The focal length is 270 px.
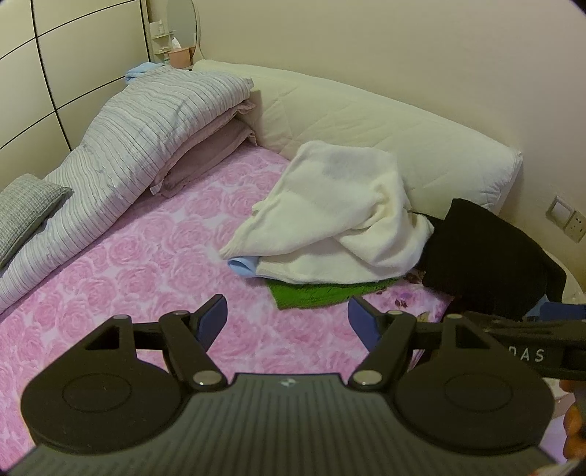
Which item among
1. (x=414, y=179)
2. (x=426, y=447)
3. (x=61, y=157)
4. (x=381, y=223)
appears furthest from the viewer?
(x=61, y=157)

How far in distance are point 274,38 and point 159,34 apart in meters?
1.12

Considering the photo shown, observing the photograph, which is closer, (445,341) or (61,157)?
(445,341)

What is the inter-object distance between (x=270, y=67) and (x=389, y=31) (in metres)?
0.60

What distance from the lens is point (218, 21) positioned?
3.532ft

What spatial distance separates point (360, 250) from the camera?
0.53 m

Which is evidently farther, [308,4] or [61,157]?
[61,157]

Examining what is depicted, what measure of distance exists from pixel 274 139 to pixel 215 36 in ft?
2.78

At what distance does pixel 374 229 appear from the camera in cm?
53.4

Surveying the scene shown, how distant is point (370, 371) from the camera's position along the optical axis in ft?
0.21

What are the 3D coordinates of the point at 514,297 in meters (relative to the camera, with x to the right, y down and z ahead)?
(0.481, 0.132, 0.417)

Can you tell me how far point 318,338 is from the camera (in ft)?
1.67

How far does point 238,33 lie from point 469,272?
4.513 ft

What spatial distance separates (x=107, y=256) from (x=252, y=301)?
472 mm

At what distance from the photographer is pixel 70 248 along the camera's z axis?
636 millimetres

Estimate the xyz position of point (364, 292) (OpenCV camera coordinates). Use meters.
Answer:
(0.165, 0.123, 0.564)

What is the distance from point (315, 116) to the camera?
2.676 ft

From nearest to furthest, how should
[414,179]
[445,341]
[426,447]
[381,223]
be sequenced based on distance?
[426,447] < [445,341] < [381,223] < [414,179]

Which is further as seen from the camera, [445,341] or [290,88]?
[290,88]

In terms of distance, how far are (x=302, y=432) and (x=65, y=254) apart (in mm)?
900

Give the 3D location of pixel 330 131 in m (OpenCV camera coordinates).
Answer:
(0.132, -0.322, 0.792)

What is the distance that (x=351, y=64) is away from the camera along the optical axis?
2.715ft

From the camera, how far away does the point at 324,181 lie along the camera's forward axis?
1.735 ft
